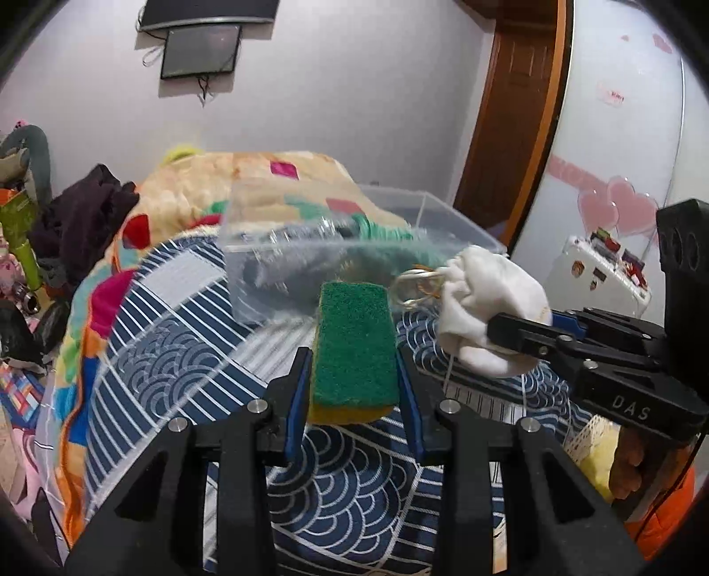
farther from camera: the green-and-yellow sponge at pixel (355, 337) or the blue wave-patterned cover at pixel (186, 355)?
blue wave-patterned cover

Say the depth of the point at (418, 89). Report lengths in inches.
60.2

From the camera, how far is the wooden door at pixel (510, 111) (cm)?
150.6

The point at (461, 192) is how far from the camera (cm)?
214.7

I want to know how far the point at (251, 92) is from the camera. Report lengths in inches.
43.6

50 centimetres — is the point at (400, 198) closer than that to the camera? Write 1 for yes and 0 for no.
1

